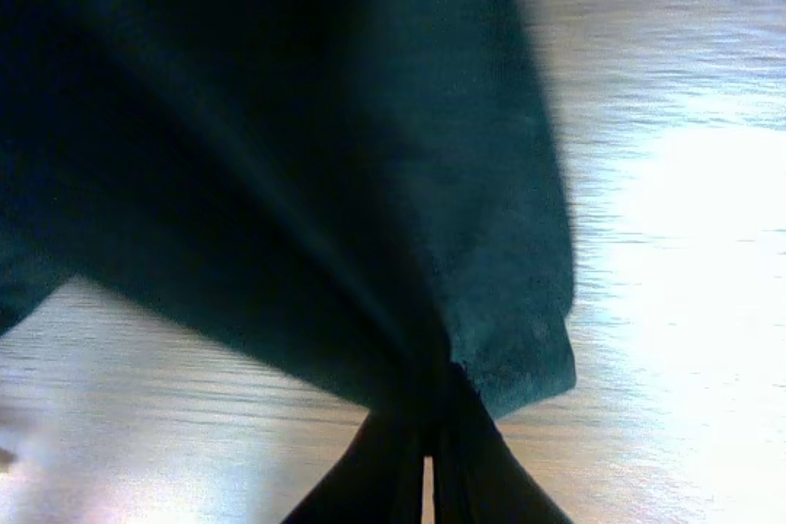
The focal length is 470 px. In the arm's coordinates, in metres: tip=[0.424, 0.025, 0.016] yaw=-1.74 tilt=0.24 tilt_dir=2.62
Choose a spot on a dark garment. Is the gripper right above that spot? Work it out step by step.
Dark garment: pixel (272, 160)
Spot straight below the gripper: (437, 334)
Gap right in the picture: about -0.031 m
Gap up in the picture: about 0.046 m
Picture right, in the arm's axes = (cos(yaw), sin(yaw)) = (cos(-1.74), sin(-1.74)) = (-0.168, -0.986)
Picture up, in the arm's axes = (-sin(yaw), cos(yaw)) = (0.986, -0.168)
Move = gap right * picture right + gap up * picture up = -0.031 * (-0.168, -0.986) + 0.046 * (0.986, -0.168) = (0.051, 0.023) m
New position = tip + move = (0.424, 0.025) + (0.051, 0.023) = (0.475, 0.048) m
Distance to move = sqrt(0.051^2 + 0.023^2) = 0.056 m
Lined up (within 0.02 m)? 0.056 >= 0.02, so no
